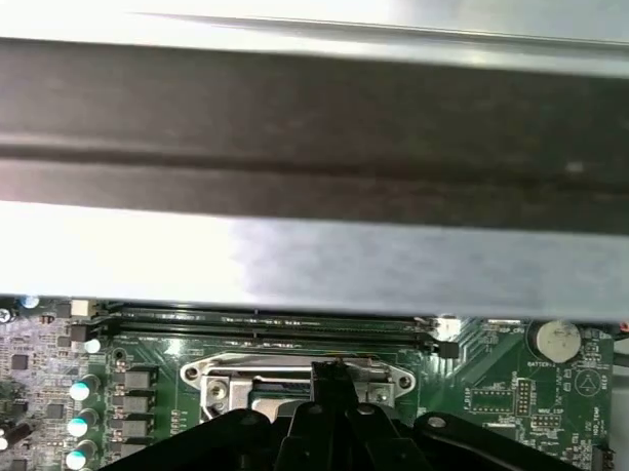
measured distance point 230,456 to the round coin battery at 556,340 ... 154 mm
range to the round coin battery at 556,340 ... 179 mm
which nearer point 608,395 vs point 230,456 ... point 230,456
